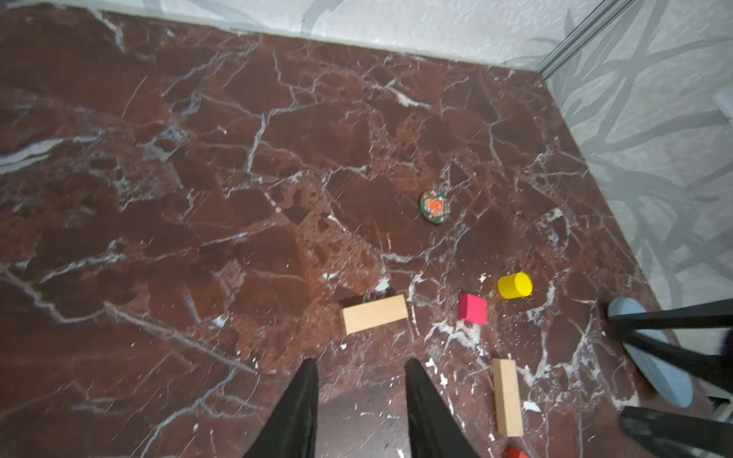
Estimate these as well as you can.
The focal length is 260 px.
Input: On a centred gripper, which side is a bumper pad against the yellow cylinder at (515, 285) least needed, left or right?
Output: Left
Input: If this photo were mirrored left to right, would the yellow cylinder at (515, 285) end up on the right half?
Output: No
